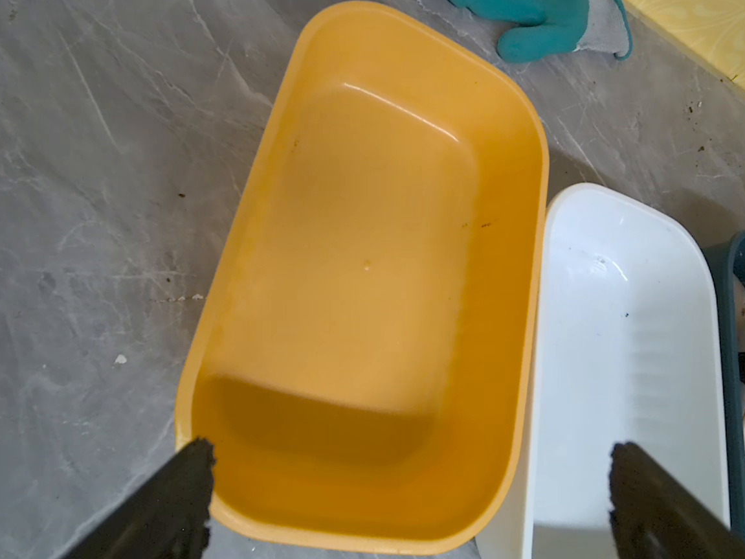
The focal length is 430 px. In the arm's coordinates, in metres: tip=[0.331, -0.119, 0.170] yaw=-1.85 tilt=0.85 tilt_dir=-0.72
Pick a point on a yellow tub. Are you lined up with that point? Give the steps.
Yellow tub: at (351, 390)
Spot straight below the gripper: (272, 400)
Error right in the picture ≈ 0.045 m
Error up in the picture ≈ 0.003 m
Picture right, in the arm's axes = (cos(yaw), sin(yaw)) = (cos(-1.85), sin(-1.85)) = (-0.276, -0.961)
Picture up, in the arm's axes = (-sin(yaw), cos(yaw)) = (0.961, -0.276)
Move = error right × picture right + error up × picture up = 0.045 × (-0.276, -0.961) + 0.003 × (0.961, -0.276) = (-0.010, -0.044) m
Goal = tip + move = (0.331, -0.119) + (-0.010, -0.044) = (0.321, -0.163) m
Distance to move = √((-0.010)² + (-0.044)²) = 0.045 m
Lined up (within 0.02 m)? 0.045 ≥ 0.02, so no
